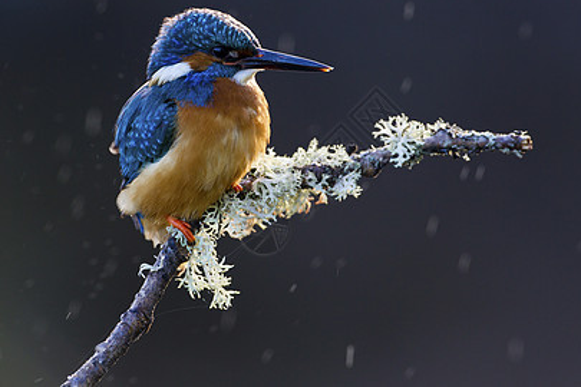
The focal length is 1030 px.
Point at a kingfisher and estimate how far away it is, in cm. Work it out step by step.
Location: (194, 121)
Edge pixels: (145, 235), (237, 20)
Size in pixels = sqrt((237 - 145)**2 + (235 - 20)**2) = 234 px
Real size ~ 10.4 cm
Distance = focal length * real size / size in pixels = 1030 * 10.4 / 234 = 45.8 cm
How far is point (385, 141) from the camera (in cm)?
40.6
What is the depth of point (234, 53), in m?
0.454
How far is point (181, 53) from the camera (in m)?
0.458
